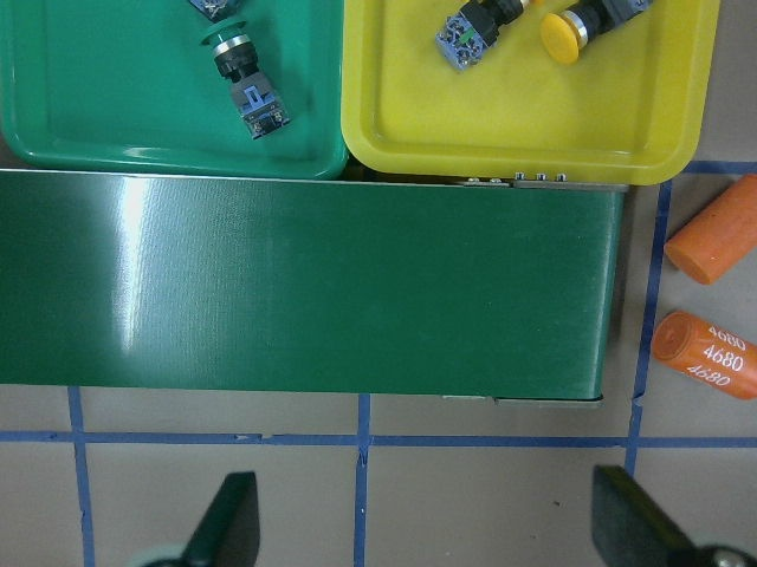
fingertip distance (the cylinder near <690, 345>) - 36.0 centimetres.
